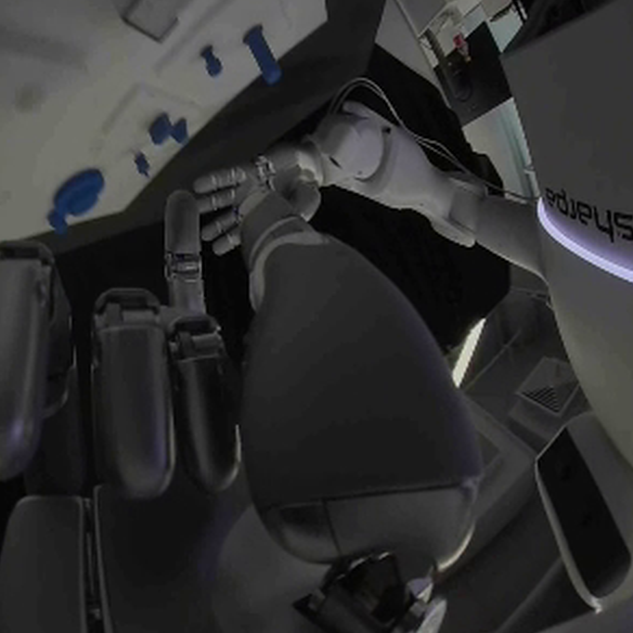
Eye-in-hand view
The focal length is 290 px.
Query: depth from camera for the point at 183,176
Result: 449 mm
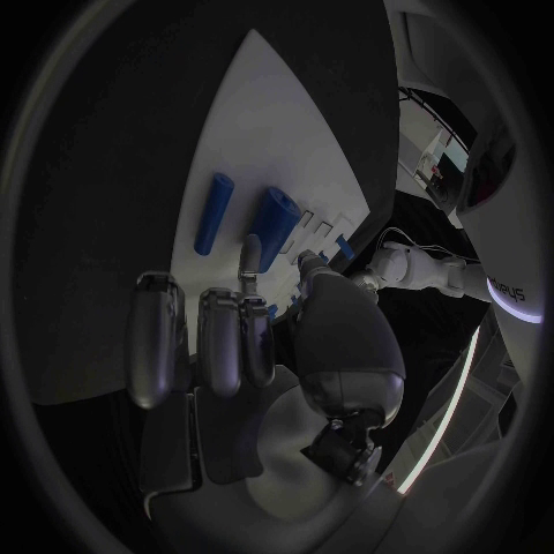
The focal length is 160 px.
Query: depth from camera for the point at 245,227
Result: 138 mm
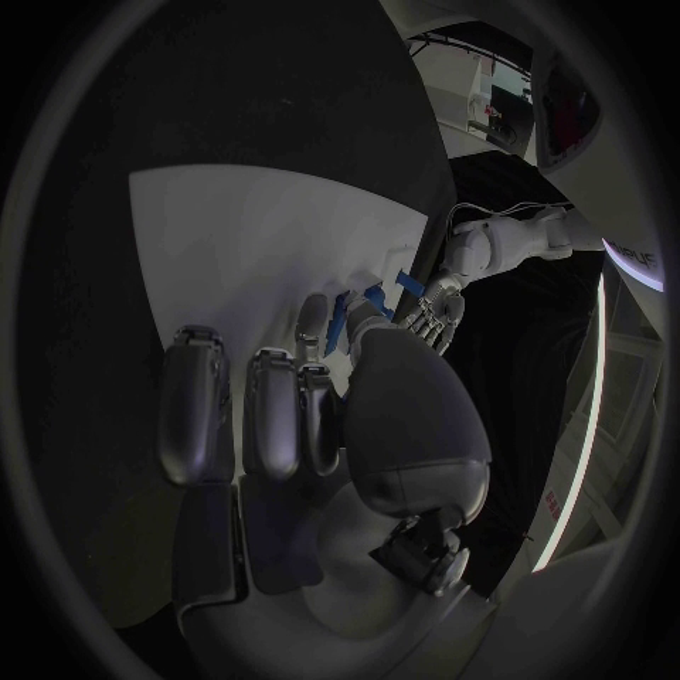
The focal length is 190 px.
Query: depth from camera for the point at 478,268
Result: 328 mm
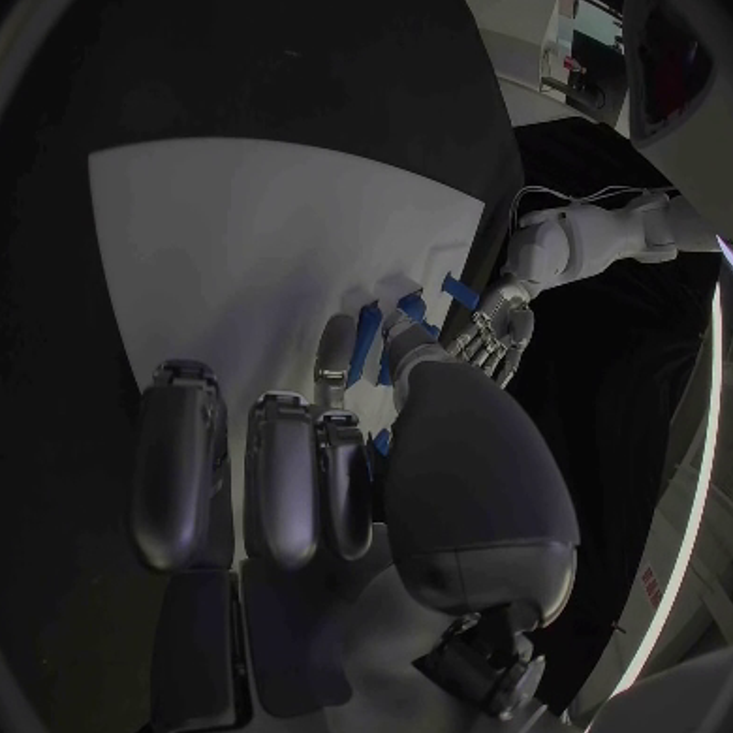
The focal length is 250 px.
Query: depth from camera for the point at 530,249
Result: 333 mm
